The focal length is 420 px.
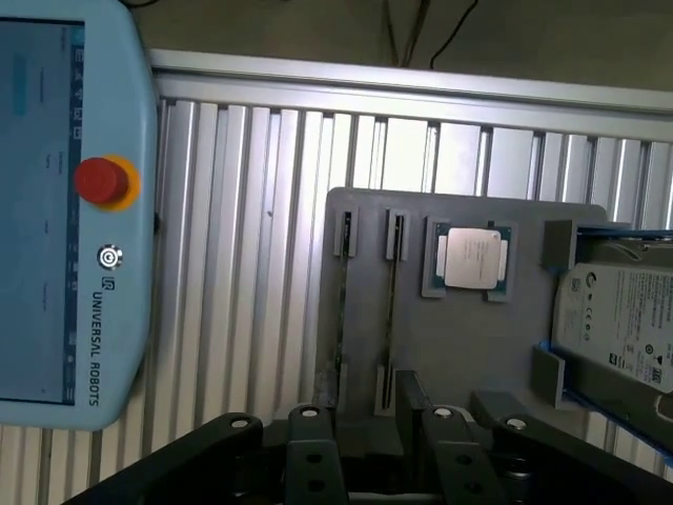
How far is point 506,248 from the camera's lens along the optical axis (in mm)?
293

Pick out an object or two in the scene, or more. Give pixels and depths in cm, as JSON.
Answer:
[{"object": "teach pendant", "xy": [64, 211], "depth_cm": 28.1}]

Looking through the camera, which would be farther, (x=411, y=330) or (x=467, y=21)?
(x=467, y=21)

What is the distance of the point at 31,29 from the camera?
0.274m

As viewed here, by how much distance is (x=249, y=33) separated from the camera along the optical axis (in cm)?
117.9

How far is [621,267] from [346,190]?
0.181 meters

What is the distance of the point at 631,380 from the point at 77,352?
343 millimetres

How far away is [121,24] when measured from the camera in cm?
26.9

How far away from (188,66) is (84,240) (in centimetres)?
14.9

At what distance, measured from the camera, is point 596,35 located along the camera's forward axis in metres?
1.126

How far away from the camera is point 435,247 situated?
296 millimetres

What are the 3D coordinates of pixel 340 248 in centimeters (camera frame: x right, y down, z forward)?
(0.3, -0.6, 28.5)

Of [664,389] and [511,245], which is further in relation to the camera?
[511,245]

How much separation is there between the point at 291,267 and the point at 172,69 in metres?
0.176

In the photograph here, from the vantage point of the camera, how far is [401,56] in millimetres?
1141

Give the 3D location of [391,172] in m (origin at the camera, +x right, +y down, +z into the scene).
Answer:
(0.042, -0.064, 0.312)

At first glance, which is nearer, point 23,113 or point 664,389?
point 664,389

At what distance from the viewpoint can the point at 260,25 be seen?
1.178 m
